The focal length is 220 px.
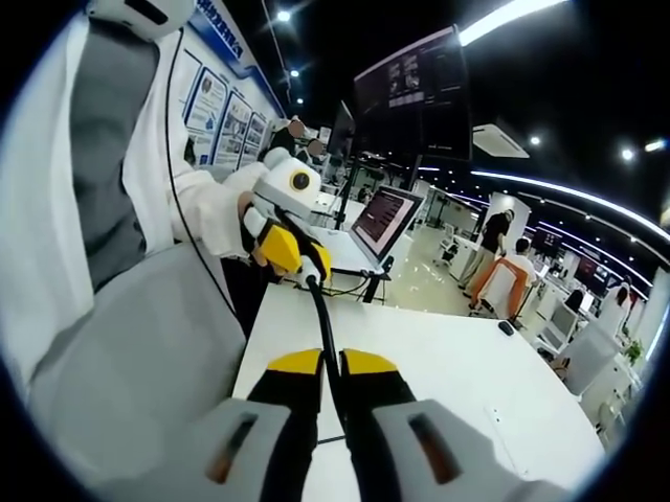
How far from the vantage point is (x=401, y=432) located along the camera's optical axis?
44mm

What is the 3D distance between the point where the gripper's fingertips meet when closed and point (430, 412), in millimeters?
80

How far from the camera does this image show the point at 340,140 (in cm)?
139.2

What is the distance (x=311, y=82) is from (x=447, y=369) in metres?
4.479

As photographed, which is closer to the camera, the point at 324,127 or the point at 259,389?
the point at 259,389

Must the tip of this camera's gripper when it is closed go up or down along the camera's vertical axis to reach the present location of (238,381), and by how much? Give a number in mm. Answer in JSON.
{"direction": "down", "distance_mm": 172}

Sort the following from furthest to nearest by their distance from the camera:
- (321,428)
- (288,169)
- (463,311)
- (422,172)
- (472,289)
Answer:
(422,172) > (472,289) > (463,311) > (321,428) > (288,169)

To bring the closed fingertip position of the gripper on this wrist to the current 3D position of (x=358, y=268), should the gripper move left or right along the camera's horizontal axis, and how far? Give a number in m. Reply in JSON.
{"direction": "right", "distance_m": 0.064}

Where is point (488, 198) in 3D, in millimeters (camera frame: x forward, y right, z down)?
(5004, 4356, -1539)

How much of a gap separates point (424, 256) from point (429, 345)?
15.562ft

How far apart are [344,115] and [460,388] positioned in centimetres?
156.3

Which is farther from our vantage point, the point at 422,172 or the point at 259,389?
the point at 422,172

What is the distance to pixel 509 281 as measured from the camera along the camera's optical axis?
203.1 cm

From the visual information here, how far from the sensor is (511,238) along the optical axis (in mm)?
4502

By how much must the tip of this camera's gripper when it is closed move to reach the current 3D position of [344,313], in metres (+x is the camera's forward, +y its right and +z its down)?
(0.518, 0.029, 0.119)

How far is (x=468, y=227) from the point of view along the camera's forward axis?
5.097 meters

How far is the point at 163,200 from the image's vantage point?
0.777 feet

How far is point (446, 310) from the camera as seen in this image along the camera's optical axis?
2622 mm

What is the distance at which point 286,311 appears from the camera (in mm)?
576

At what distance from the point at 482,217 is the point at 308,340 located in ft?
20.171

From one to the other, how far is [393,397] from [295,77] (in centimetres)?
450.6

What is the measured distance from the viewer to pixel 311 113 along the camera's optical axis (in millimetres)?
4275

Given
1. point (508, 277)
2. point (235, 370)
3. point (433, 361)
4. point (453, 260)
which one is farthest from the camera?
point (453, 260)

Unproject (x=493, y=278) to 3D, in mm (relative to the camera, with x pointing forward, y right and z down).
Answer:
(2201, 1969, 322)

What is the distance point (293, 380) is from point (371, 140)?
86.0 cm

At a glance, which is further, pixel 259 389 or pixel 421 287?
pixel 421 287

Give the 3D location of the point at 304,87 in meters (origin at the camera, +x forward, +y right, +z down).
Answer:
(3.401, -0.581, -3.221)
